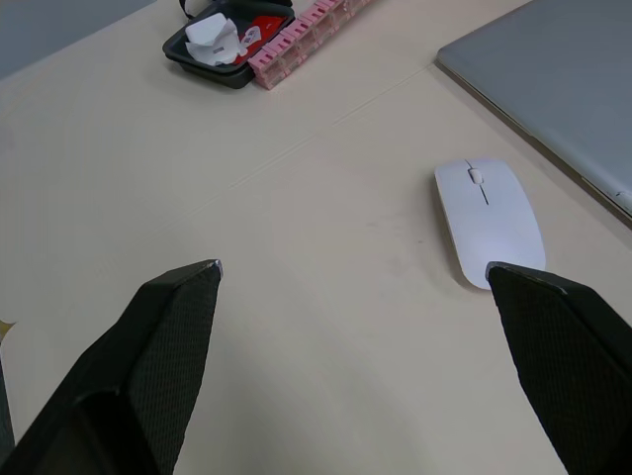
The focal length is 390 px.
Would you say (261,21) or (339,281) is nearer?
(339,281)

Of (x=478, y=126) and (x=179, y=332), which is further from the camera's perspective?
(x=478, y=126)

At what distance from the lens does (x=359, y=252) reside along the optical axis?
0.284 metres

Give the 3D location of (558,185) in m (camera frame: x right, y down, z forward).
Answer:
(0.179, -0.038, 0.284)

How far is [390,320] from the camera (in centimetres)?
25.2

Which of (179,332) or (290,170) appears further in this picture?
(290,170)

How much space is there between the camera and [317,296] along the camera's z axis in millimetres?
272

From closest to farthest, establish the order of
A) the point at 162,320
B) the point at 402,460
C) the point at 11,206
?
the point at 162,320 < the point at 402,460 < the point at 11,206

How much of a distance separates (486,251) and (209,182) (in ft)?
0.797

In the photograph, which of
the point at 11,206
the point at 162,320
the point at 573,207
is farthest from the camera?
the point at 11,206

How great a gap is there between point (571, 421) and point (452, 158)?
27.5cm

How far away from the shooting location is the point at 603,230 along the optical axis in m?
0.257

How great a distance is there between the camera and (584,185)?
28.0 centimetres

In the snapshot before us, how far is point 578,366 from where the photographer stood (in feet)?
0.220

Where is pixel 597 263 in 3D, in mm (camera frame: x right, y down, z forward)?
(181, 17, 246)

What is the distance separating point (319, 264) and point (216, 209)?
0.373 ft

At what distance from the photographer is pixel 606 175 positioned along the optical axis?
26.9cm

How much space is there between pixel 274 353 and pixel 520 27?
381mm

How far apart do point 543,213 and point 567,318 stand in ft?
0.776

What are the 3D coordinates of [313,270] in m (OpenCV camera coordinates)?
(-0.002, 0.024, 0.284)

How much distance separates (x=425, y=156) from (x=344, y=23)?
0.787ft

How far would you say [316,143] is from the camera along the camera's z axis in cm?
35.9

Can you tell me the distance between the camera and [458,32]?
0.413 m
